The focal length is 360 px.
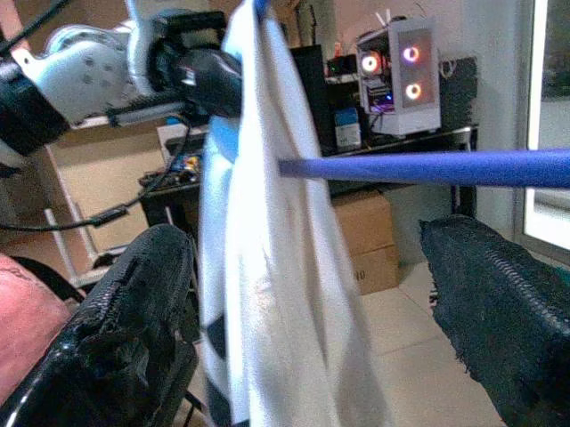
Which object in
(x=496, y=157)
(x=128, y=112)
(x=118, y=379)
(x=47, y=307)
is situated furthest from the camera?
(x=47, y=307)

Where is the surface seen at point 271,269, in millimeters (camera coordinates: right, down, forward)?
(-5, 21, 122)

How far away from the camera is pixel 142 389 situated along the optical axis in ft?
0.213

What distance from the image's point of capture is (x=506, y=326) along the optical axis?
6.5 centimetres

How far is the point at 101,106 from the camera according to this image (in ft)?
0.903

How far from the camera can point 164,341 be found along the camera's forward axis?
0.073 meters

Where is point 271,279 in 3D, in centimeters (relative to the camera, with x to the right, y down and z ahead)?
(-0.5, 2.4, 12.1)

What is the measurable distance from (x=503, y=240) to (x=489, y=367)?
2.6 cm

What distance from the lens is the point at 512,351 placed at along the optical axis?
64 mm

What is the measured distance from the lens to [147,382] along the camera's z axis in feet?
0.217

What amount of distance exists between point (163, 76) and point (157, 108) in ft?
0.070

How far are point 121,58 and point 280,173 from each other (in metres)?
0.191

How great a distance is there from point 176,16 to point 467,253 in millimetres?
200

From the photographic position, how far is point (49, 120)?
0.260 metres

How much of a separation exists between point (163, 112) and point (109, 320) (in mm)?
173

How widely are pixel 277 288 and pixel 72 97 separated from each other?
22.9 cm

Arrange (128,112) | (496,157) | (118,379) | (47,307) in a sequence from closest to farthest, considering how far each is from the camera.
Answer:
1. (118,379)
2. (496,157)
3. (128,112)
4. (47,307)

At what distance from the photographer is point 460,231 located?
0.084m

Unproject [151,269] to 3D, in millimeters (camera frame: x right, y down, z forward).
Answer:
(-28, 13, 75)

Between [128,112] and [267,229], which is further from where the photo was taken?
[128,112]

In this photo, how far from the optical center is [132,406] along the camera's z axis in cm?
6.3

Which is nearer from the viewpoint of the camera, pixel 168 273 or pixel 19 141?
pixel 168 273

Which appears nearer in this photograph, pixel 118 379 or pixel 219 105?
pixel 118 379
